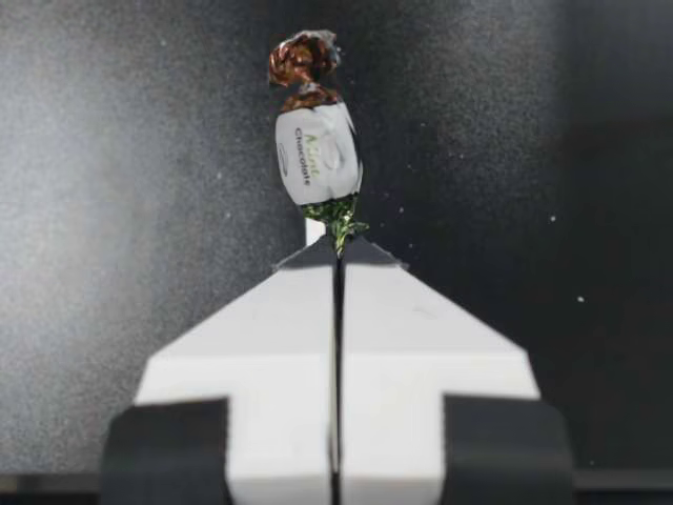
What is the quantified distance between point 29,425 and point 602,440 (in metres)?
0.281

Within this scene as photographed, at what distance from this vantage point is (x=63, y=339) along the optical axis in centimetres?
33.0

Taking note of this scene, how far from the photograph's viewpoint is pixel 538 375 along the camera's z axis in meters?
0.329

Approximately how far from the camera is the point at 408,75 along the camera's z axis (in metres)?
0.333

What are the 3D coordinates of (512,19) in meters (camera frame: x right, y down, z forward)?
(0.090, -0.122, 0.335)

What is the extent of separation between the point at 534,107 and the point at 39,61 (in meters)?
0.248

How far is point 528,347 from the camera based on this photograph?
1.081 ft

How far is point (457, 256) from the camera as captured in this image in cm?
33.1

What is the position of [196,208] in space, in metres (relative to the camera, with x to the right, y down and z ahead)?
(-0.068, -0.027, 0.332)

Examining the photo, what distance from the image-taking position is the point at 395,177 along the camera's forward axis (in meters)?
0.332

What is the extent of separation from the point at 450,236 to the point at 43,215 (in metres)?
0.202

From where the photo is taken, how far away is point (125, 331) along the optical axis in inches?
13.00

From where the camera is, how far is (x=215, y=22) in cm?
33.5

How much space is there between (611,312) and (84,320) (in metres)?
0.260

